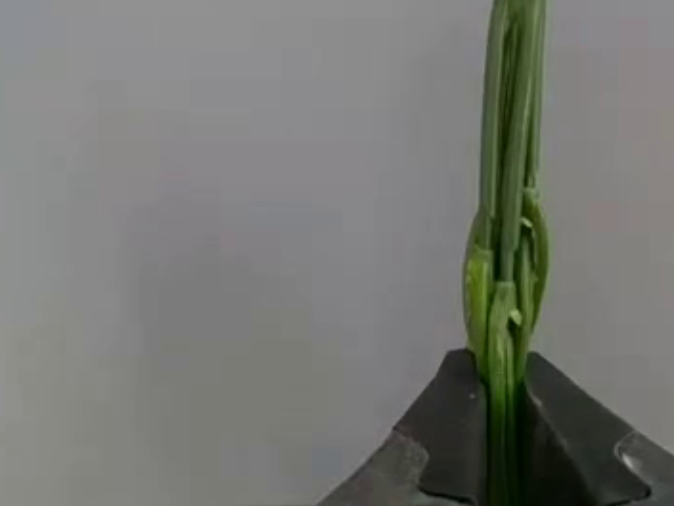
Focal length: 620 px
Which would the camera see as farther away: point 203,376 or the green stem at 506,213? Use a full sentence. Of point 203,376 and the green stem at 506,213, the more remote from the camera is point 203,376.
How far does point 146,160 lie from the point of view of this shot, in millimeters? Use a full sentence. Seen from the camera, point 146,160 lies at a depth of 139 mm.
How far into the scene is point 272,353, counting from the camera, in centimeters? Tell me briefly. Point 272,353 has a depth from the camera of 15.3 cm.
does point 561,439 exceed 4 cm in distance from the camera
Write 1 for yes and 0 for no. 1
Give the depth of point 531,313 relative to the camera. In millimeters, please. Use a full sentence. Relative to the camera, point 531,313 sits at a depth of 96 mm.
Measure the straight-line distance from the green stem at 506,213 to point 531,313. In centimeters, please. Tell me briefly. The green stem at 506,213 and point 531,313 are 1.7 cm apart.
